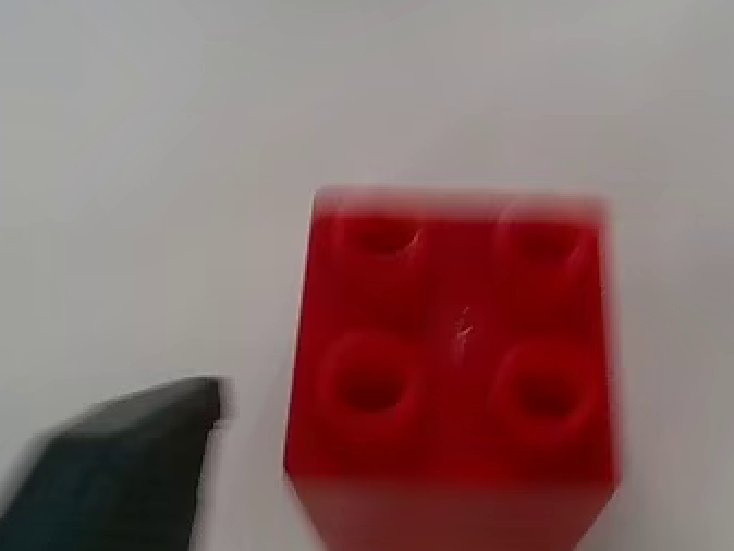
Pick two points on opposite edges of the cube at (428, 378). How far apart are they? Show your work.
True size ~ 3.5 cm
Endpoints: (292, 375), (610, 383)
Size in pixels = sqrt((610 - 292)**2 + (383 - 375)**2) = 318 px
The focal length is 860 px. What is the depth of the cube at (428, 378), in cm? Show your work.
Distance = focal length * true size / size in pixels = 860 * 3.5 / 318 = 9.5 cm
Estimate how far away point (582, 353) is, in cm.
9.6
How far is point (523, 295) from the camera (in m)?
0.100
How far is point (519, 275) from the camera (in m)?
0.100
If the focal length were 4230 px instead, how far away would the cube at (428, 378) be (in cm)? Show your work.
Distance = focal length * true size / size in pixels = 4230 * 3.5 / 318 = 46.6 cm
